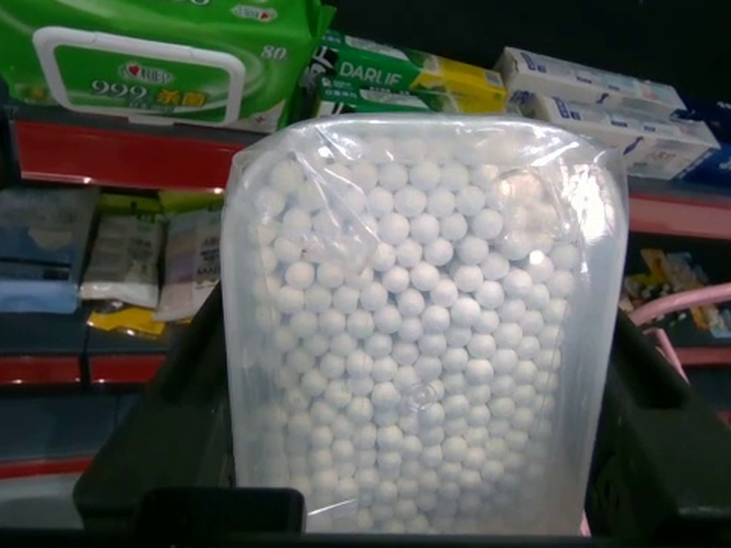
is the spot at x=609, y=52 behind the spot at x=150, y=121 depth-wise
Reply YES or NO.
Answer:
YES.
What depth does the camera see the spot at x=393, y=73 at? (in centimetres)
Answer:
41.1
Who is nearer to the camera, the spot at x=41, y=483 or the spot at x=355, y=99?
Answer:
spot at x=355, y=99
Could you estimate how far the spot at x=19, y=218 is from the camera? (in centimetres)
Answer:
66.9
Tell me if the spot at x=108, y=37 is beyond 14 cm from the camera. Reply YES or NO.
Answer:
YES.
